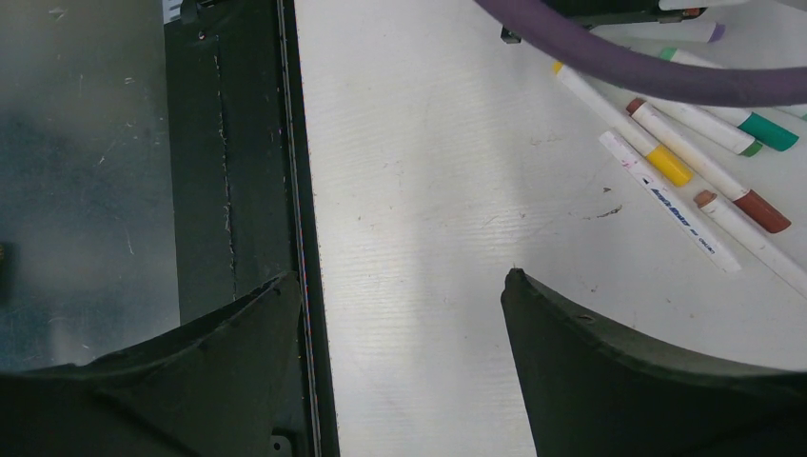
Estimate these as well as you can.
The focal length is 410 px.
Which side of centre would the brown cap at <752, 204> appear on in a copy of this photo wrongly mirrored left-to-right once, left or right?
left
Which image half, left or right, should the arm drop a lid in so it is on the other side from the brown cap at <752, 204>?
left
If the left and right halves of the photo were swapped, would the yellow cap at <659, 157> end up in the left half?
yes
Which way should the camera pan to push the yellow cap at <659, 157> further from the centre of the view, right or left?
left
